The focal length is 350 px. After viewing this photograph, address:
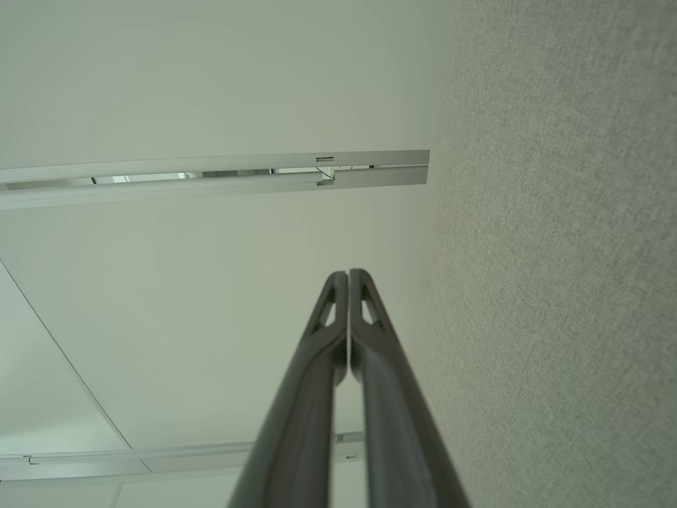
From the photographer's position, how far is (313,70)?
62.1 cm

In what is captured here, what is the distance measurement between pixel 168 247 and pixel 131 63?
0.382 metres

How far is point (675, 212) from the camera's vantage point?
0.416 ft

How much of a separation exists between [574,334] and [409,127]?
0.582m

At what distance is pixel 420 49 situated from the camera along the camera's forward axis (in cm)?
61.1

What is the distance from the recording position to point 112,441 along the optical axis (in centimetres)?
119.0

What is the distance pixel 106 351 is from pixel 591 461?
1.128 m

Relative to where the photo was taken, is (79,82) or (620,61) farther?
(79,82)

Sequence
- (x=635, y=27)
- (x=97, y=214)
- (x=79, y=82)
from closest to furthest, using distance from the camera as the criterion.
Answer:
1. (x=635, y=27)
2. (x=79, y=82)
3. (x=97, y=214)

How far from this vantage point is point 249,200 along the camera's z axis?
0.751 metres

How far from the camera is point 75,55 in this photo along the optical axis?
1.920ft

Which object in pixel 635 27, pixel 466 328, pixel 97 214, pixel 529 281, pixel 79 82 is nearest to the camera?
pixel 635 27

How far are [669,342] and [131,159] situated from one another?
0.811m

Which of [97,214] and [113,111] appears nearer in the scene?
[113,111]

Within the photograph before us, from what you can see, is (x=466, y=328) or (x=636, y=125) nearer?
(x=636, y=125)

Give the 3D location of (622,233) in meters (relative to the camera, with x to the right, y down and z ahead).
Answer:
(0.124, -0.009, 0.150)

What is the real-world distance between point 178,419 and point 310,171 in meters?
0.967

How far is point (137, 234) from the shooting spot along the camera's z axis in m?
0.780

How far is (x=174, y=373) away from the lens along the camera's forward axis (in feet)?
3.381

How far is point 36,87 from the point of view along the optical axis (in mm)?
607

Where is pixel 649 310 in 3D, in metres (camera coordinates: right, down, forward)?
(0.128, 0.023, 0.140)

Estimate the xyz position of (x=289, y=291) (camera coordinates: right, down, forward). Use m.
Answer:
(-0.124, 0.095, 0.887)

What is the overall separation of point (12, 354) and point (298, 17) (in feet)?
3.781
